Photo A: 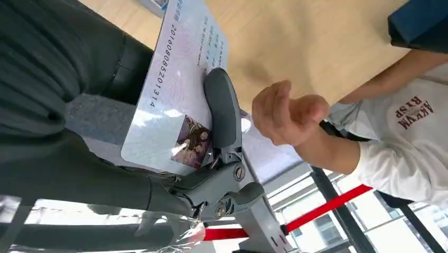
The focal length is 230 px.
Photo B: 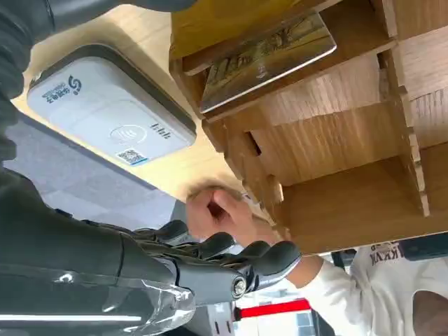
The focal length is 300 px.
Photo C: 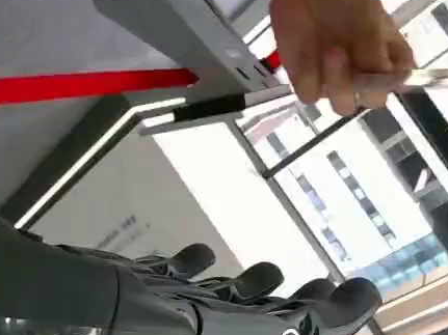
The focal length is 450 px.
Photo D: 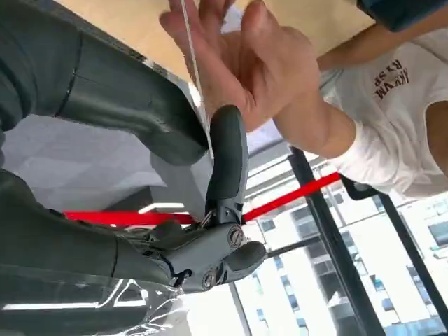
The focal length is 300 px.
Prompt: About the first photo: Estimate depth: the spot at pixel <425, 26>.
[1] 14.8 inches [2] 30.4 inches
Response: 1

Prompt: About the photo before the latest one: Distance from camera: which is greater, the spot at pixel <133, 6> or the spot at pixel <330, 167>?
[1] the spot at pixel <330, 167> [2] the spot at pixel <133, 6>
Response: 1

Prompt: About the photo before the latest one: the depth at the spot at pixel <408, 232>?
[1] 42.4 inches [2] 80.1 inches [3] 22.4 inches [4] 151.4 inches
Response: 4

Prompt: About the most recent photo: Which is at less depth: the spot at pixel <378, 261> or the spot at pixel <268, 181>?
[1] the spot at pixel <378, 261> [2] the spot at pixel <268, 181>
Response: 1

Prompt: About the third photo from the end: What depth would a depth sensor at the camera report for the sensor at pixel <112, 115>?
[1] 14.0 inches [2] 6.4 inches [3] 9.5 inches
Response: 3

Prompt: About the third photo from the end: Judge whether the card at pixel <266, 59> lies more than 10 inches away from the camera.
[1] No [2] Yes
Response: 1

